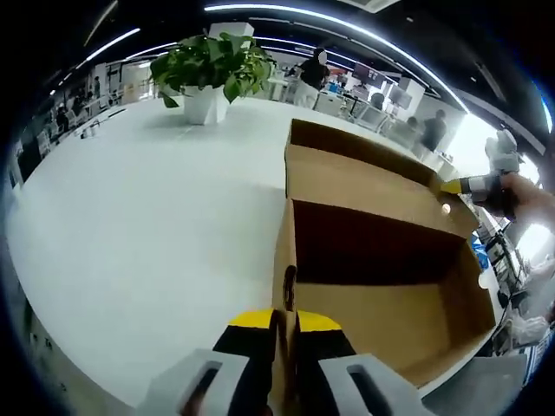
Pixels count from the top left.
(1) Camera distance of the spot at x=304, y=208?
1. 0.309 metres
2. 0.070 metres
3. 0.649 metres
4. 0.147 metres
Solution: 4
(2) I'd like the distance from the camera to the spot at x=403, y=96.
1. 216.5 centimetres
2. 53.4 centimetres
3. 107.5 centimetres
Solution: 1
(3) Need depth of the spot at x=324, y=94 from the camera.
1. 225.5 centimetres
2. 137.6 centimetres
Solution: 1
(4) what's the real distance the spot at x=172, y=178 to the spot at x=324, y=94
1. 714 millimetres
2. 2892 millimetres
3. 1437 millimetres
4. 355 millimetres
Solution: 2
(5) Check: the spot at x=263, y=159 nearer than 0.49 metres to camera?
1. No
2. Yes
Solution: 2
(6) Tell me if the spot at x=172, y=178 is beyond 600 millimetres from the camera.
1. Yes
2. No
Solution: 2
